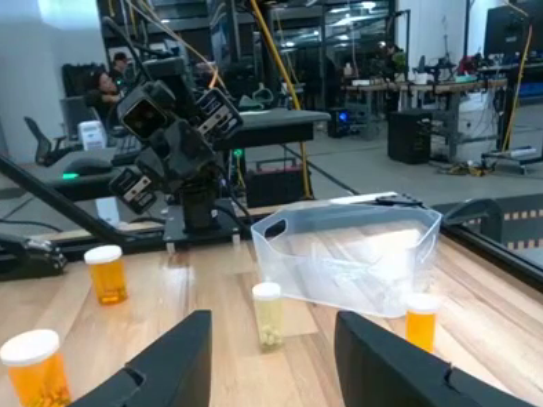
* **the wide white cap at column 265, row 290 offset from the fingertips along pointing direction (centimeters):** 28.6
